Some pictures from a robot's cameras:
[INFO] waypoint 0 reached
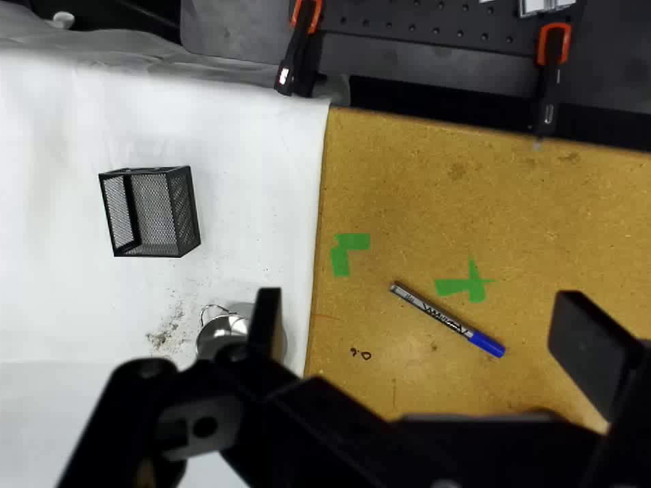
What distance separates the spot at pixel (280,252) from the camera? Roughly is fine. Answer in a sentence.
The camera is 673 mm from the spot at pixel (280,252).

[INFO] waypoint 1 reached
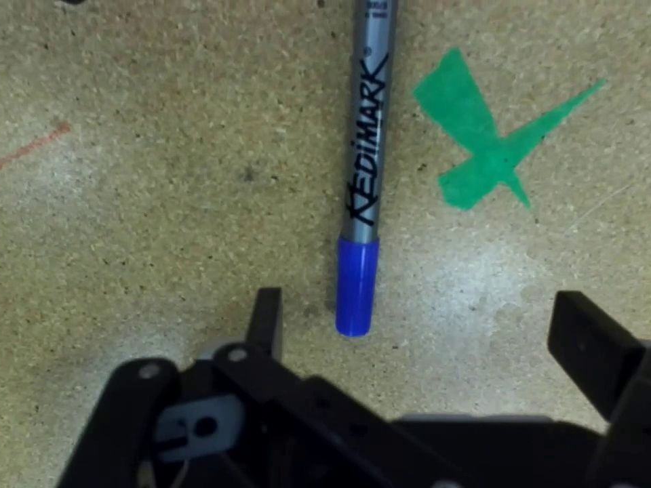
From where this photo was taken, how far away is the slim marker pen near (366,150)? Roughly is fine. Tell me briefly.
186 mm, roughly.

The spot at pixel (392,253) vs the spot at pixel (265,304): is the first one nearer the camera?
No.

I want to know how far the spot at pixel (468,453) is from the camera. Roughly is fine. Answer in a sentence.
That's 87 mm.

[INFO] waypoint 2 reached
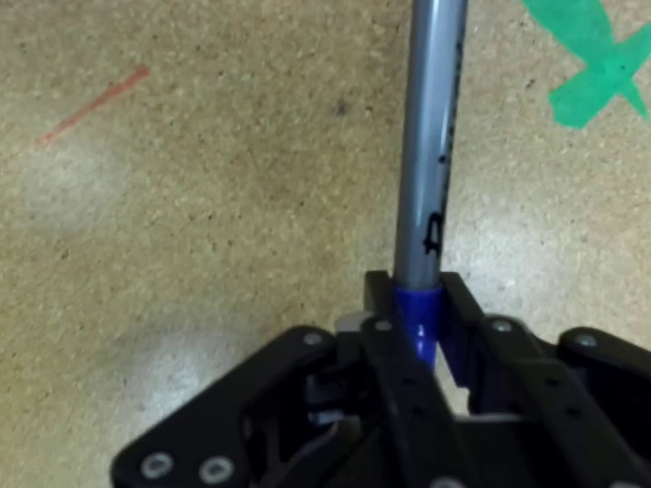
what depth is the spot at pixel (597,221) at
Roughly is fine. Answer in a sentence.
The depth is 211 mm.

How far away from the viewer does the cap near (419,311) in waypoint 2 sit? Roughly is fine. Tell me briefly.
Maybe 156 mm.

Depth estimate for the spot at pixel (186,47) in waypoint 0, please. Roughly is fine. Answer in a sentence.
That's 634 mm.

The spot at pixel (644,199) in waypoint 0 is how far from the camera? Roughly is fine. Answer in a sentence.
It's 552 mm away.

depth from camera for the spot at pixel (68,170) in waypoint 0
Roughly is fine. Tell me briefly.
706 mm.

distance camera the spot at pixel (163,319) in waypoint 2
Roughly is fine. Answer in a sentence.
The depth is 217 mm.

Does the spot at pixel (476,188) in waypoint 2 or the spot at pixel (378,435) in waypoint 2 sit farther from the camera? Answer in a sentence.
The spot at pixel (476,188) in waypoint 2 is the more distant one.

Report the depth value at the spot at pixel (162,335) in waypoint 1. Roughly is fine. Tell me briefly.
Around 229 mm.

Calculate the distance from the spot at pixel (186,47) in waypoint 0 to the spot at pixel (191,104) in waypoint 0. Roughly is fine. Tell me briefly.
Around 71 mm, point to point.

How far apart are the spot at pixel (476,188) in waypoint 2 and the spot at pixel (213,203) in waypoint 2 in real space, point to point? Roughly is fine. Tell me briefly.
Best guess: 106 mm.

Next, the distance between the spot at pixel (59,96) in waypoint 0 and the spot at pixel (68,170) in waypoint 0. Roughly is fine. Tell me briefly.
Looks like 100 mm.

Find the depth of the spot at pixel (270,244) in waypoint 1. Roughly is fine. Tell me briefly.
Around 215 mm.

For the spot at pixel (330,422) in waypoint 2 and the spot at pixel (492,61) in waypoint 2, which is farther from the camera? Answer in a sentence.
The farther one is the spot at pixel (492,61) in waypoint 2.

